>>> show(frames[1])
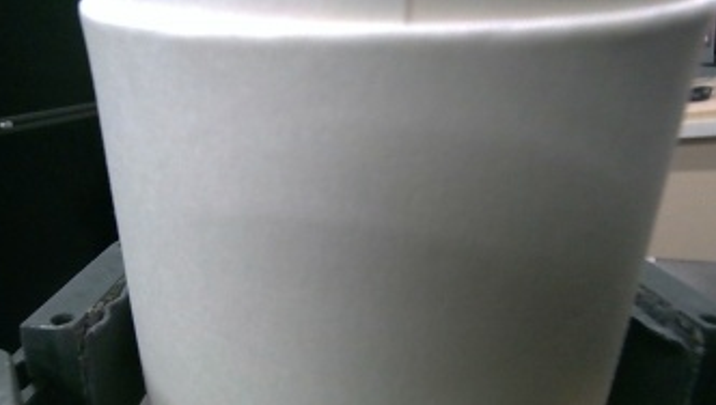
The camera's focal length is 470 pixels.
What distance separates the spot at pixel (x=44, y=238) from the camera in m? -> 1.24 metres
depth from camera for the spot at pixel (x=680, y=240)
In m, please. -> 1.37 metres
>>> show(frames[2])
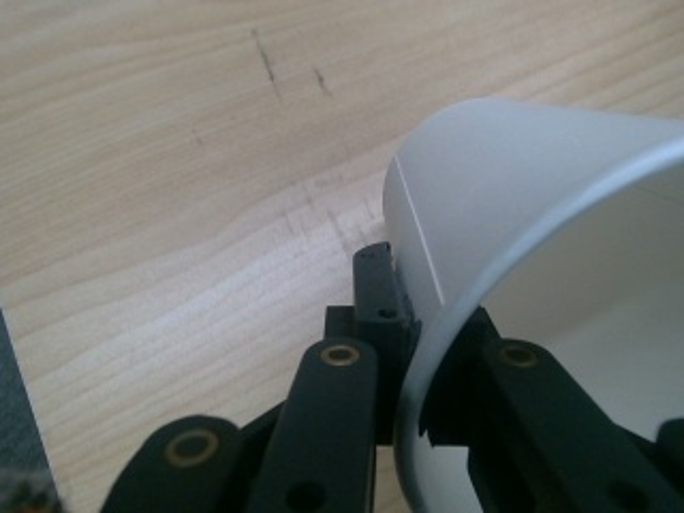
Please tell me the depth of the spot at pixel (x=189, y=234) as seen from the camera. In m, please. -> 0.21 metres
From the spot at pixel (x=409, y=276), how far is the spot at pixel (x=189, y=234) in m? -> 0.14 metres
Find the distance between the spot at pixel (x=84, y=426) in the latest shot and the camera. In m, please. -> 0.19 metres
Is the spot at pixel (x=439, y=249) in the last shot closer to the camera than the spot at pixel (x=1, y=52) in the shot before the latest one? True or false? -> true
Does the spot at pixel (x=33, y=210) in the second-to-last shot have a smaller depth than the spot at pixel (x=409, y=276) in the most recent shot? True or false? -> false
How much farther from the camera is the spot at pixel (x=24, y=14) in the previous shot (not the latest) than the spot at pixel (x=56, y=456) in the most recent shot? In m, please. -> 0.93 metres
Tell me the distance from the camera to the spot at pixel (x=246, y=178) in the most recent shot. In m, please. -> 0.21 metres
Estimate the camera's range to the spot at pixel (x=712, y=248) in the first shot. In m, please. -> 1.33 metres
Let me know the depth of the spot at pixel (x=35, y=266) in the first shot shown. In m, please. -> 1.23 metres
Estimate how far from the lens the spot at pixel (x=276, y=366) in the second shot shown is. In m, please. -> 0.19 metres
